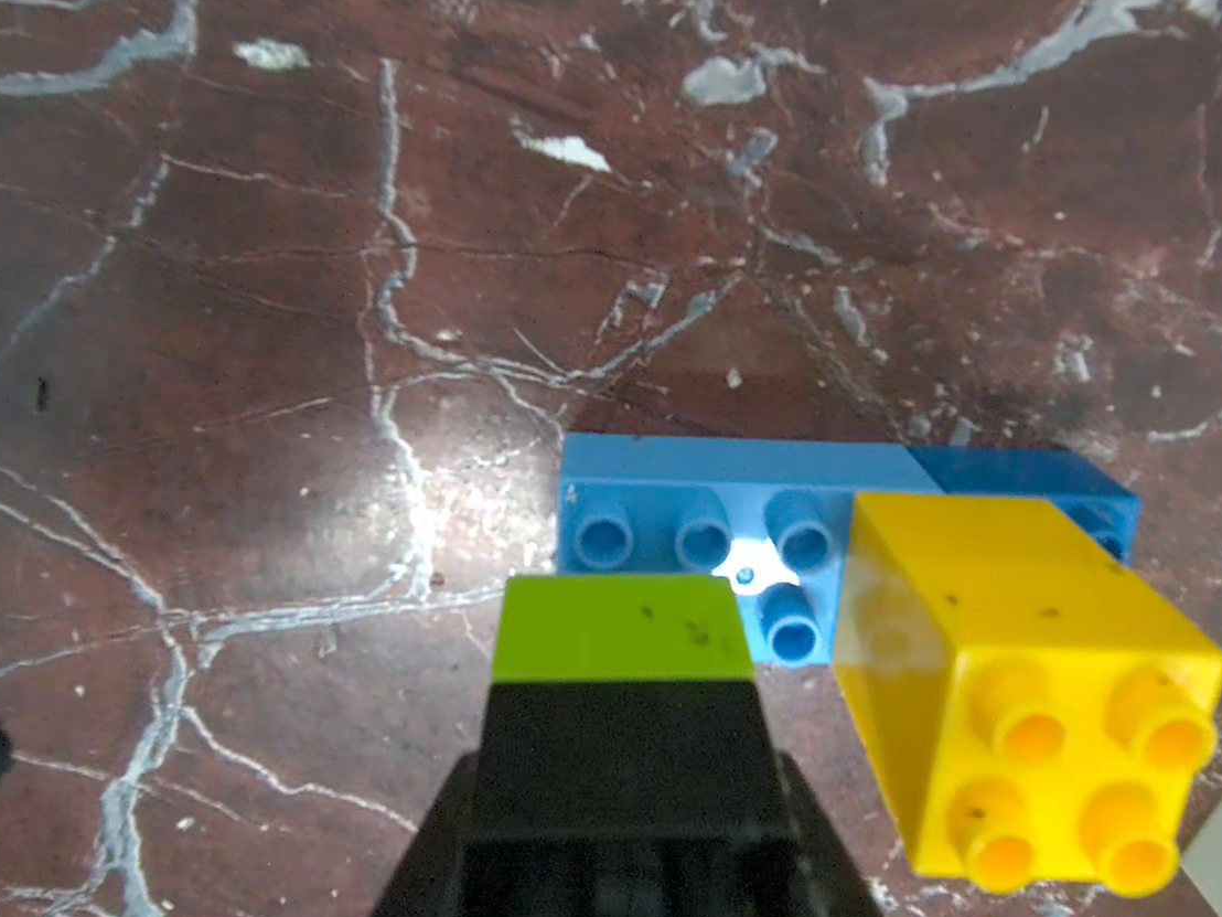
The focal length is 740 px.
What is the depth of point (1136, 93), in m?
0.123
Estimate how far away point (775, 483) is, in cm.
12.2
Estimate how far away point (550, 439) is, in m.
0.139
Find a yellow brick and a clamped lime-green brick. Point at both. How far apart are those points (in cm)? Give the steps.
Yellow brick: at (1030, 682), depth ≈ 8.5 cm
Clamped lime-green brick: at (582, 627), depth ≈ 9.6 cm
Offset in the image plane ≈ 5.2 cm
Depth offset = 9.6 - 8.5 = 1.1 cm
Distance = √(offset in the image plane² + depth offset²) = √(5.2² + 1.1²) = 5.3 cm
